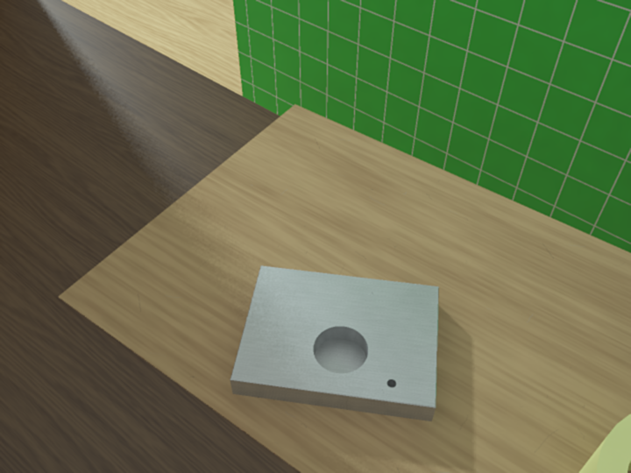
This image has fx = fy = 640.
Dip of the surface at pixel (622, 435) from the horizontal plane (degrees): 0°
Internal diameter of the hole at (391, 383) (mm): 5 millimetres
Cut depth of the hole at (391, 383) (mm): 6 millimetres
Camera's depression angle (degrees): 48°
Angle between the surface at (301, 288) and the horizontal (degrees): 0°
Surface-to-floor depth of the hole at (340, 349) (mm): 13 millimetres
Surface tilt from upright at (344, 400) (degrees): 0°
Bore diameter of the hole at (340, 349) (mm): 32 millimetres
